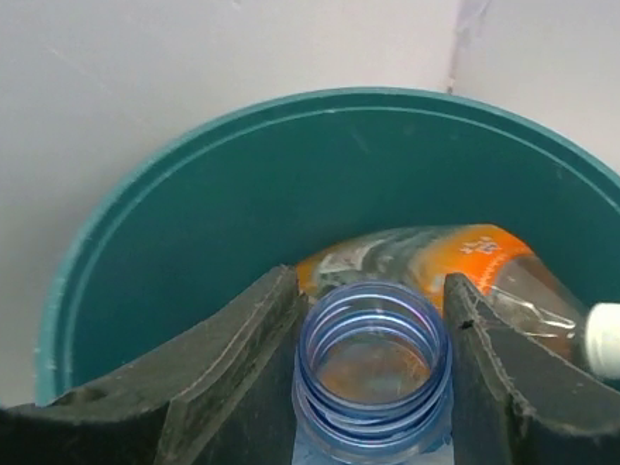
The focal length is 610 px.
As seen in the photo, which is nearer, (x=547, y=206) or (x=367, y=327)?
(x=367, y=327)

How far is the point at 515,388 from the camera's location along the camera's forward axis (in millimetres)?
76

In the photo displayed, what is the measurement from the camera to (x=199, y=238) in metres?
0.32

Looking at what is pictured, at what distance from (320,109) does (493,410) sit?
0.835 ft

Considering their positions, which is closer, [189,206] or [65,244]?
[189,206]

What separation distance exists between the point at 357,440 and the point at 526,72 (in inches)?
22.76

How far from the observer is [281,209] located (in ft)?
1.12

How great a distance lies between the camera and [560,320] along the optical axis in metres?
0.24

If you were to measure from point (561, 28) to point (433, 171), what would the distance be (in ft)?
1.13

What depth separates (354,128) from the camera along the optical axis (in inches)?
12.53

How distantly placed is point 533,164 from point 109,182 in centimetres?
23.2

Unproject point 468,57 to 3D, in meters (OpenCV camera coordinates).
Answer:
(0.177, -0.196, 0.658)

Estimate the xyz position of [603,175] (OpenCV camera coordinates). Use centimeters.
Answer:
(13.3, -2.6, 26.1)

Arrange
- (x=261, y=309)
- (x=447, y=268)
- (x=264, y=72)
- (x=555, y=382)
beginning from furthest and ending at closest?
1. (x=264, y=72)
2. (x=447, y=268)
3. (x=261, y=309)
4. (x=555, y=382)

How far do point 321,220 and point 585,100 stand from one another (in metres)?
0.39

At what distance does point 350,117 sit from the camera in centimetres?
31.4

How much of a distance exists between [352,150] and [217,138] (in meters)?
0.07

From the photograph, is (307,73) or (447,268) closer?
(447,268)

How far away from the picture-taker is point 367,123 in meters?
0.32

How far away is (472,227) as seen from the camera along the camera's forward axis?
0.949ft

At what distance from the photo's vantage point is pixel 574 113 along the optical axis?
613 millimetres

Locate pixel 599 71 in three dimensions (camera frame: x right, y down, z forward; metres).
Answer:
(0.286, -0.160, 0.566)

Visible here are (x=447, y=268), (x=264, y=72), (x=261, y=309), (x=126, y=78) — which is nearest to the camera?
(x=261, y=309)
